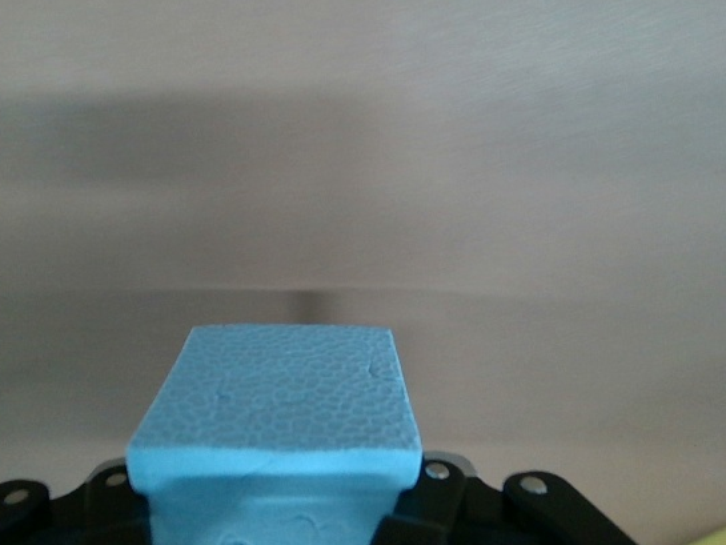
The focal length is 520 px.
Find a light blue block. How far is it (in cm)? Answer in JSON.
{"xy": [275, 443], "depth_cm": 9.8}
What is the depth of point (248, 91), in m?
0.178
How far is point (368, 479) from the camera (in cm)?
9.8
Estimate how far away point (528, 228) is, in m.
0.187
